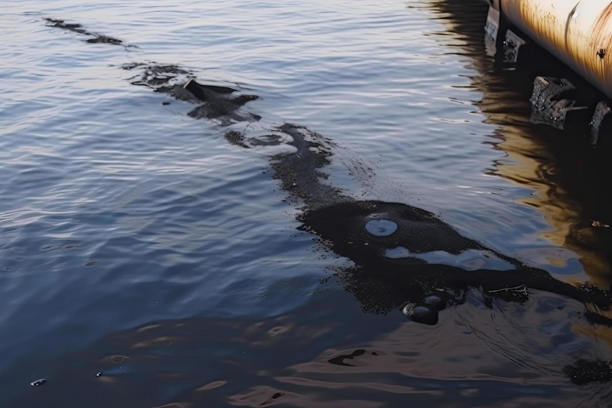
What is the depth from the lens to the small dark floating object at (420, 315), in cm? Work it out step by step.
Edges: (402, 310), (438, 317)
True size parallel to the image plane ≈ 24.5 cm
Size in pixels = √((438 − 402)² + (317 − 310)²) = 37 px
Focal length ≈ 600 px
Depth = focal length × true size ÷ size in pixels = 600 × 24.5 ÷ 37 = 397.3 cm
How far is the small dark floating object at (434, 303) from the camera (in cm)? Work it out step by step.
Edges: (425, 297), (446, 307)
True size parallel to the image plane ≈ 15.3 cm
Size in pixels = √((446 − 425)² + (307 − 297)²) = 23 px
Depth = focal length × true size ÷ size in pixels = 600 × 15.3 ÷ 23 = 399.1 cm
